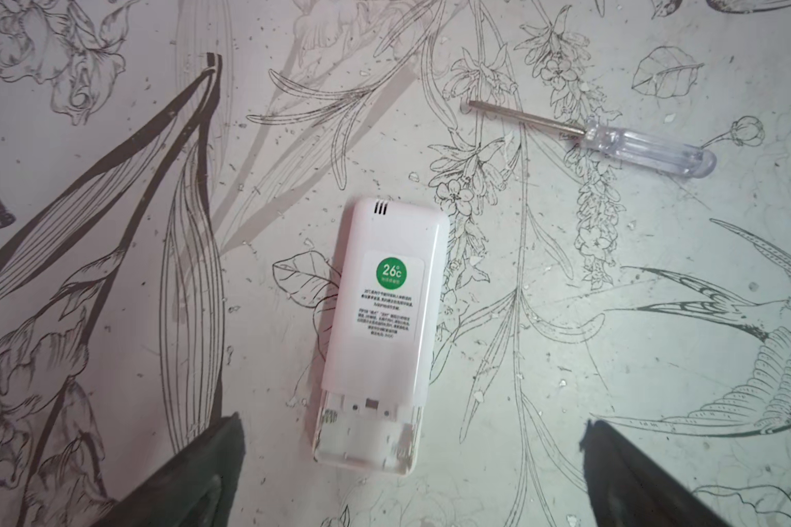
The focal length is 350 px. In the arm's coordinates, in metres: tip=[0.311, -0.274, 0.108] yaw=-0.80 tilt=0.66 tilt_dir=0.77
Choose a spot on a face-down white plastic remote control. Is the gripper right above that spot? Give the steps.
Face-down white plastic remote control: pixel (379, 326)
Going straight down, the gripper lands at: (407, 385)
Gap right in the picture: about -0.014 m
Gap up in the picture: about 0.027 m
Picture right, in the arm's axes = (cos(yaw), sin(yaw)) = (cos(-0.80), sin(-0.80)) = (0.697, -0.717)
Picture up, in the arm's axes = (-sin(yaw), cos(yaw)) = (0.717, 0.697)
Move = gap right * picture right + gap up * picture up = -0.014 * (0.697, -0.717) + 0.027 * (0.717, 0.697) = (0.010, 0.029) m
Target = tip + move = (0.311, -0.274) + (0.010, 0.029) = (0.321, -0.245) m
Length of the move = sqrt(0.010^2 + 0.029^2) = 0.031 m
Lined up (within 0.02 m)? 0.031 >= 0.02, so no
